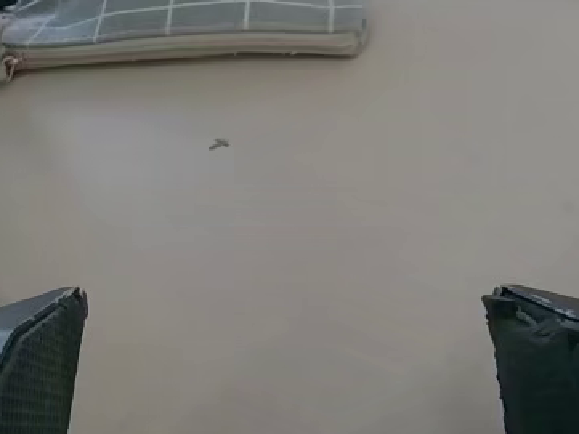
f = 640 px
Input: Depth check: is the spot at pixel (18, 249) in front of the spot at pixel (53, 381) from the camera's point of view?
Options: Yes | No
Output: No
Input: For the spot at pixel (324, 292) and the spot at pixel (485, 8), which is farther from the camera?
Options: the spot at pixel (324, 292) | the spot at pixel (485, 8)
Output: the spot at pixel (485, 8)
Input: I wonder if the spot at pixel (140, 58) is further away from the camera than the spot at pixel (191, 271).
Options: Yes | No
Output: Yes
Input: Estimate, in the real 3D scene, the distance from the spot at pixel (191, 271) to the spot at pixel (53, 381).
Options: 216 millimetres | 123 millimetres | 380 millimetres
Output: 123 millimetres
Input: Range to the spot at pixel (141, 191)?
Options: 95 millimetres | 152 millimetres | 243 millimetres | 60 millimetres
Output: 243 millimetres
